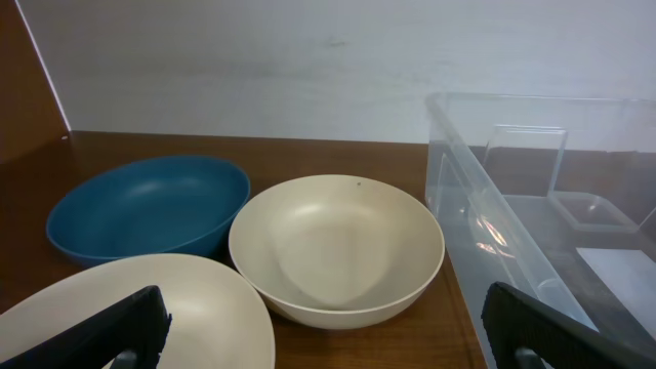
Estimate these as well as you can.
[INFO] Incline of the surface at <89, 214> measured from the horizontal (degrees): 57
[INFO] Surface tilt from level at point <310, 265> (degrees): 1
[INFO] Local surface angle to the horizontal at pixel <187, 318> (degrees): 36
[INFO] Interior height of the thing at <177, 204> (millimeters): 46
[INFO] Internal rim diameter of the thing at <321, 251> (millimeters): 191
